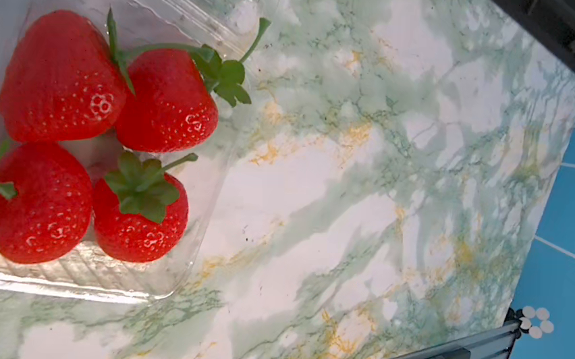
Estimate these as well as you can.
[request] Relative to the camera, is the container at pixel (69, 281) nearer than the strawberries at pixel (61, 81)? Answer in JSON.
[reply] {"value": false}
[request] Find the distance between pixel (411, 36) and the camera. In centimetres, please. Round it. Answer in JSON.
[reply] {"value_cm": 34}
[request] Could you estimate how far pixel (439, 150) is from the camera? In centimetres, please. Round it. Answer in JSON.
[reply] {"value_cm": 41}
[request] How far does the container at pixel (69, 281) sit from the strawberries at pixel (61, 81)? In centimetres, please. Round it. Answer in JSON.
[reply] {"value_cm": 9}
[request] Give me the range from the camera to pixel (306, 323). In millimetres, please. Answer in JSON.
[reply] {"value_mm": 334}
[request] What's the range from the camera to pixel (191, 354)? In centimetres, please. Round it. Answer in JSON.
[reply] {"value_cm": 25}
